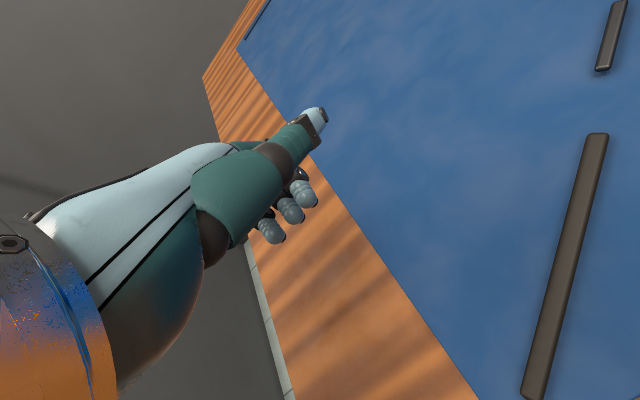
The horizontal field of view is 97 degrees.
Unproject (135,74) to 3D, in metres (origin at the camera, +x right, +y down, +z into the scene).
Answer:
(-0.651, -0.443, 1.002)

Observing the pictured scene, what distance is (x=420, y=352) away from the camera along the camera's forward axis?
17.9 cm

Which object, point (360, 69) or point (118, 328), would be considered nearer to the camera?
point (118, 328)

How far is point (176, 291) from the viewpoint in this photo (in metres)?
0.06

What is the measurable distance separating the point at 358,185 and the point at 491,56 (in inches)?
5.46

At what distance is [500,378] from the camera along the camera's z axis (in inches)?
5.75

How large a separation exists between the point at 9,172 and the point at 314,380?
1.42 meters

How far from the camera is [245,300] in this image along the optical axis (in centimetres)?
140.5

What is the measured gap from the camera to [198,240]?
0.235 ft

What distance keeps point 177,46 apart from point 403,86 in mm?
1034

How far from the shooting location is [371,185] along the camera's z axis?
0.25 metres

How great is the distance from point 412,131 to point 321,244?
128mm

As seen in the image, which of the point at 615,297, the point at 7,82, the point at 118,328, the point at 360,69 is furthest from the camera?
the point at 7,82

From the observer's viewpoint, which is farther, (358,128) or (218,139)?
(218,139)

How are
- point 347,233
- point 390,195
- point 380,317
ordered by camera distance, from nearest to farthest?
point 380,317
point 390,195
point 347,233

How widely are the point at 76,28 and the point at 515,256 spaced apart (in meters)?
1.25

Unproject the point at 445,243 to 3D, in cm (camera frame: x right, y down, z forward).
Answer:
(8.3, 2.9, 18.7)

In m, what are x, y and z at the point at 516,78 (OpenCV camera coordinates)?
(0.133, -0.082, 0.192)

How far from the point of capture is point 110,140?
110.3cm

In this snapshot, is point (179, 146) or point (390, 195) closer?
point (390, 195)

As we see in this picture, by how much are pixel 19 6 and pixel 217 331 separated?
1.23 m

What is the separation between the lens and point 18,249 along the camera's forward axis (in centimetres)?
4.1

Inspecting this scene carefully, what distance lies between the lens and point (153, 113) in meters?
1.10
